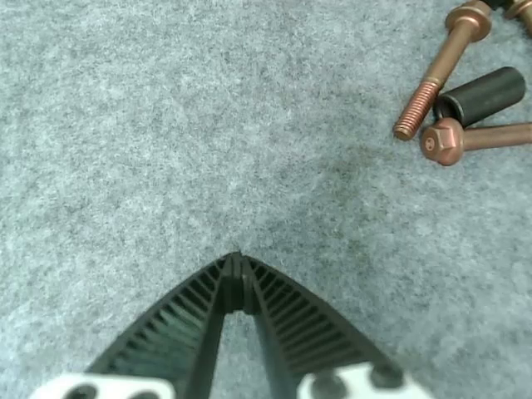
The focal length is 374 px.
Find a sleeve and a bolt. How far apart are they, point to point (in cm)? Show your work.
Sleeve: pixel (482, 93), depth ≈ 16.2 cm
Bolt: pixel (440, 69), depth ≈ 17.4 cm
Difference in the image plane ≈ 1.9 cm
Depth difference = 17.4 − 16.2 = 1.2 cm
Straight-line distance = √(difference in the image plane² + depth difference²) = √(1.9² + 1.2²) = 2.2 cm
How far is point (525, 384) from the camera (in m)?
0.145
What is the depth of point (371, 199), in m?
0.164
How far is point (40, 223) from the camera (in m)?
0.158
